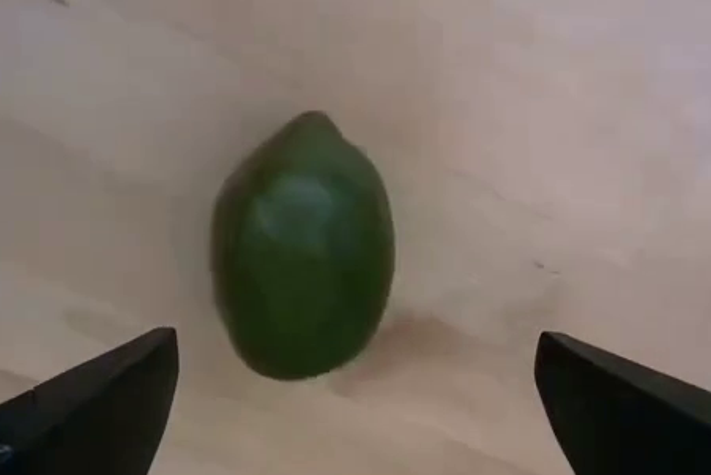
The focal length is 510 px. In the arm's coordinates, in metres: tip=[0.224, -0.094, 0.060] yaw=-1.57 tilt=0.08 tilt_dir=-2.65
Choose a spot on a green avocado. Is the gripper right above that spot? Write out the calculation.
Green avocado: pixel (306, 248)
Spot straight below the gripper: (332, 292)
Error right in the image ≈ -0.006 m
Error up in the image ≈ 0.012 m
Image right, in the arm's axes = (cos(yaw), sin(yaw)) = (cos(-1.57), sin(-1.57)) = (0.001, -1.000)
Image up, in the arm's axes = (-sin(yaw), cos(yaw)) = (1.000, 0.001)
Move = error right × image right + error up × image up = -0.006 × (0.001, -1.000) + 0.012 × (1.000, 0.001) = (0.012, 0.006) m
New position = tip + move = (0.224, -0.094) + (0.012, 0.006) = (0.236, -0.088) m
Length of the move = √(0.012² + 0.006²) = 0.013 m
Lined up (within 0.02 m)? 0.013 < 0.02, so yes
